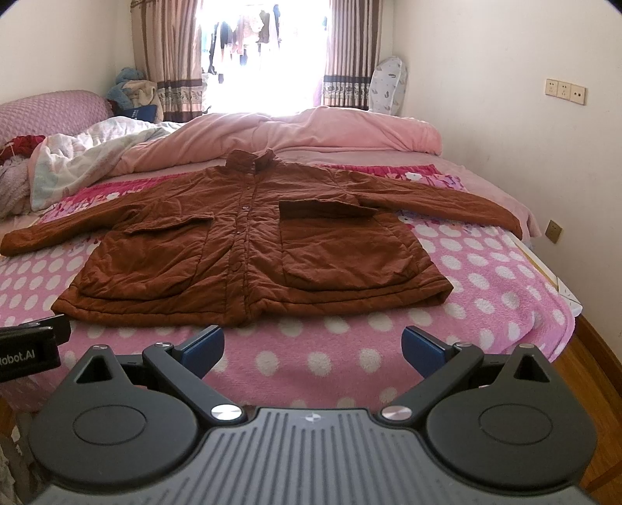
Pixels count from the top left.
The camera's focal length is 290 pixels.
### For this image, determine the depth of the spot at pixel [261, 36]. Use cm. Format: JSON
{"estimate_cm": 245.4}

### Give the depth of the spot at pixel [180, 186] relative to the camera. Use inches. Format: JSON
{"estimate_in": 24.6}

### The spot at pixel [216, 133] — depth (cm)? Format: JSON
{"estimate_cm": 97.2}

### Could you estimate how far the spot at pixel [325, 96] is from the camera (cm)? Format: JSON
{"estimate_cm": 246.2}

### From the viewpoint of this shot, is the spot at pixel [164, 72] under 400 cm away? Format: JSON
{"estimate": true}

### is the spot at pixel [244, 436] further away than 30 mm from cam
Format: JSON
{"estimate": true}

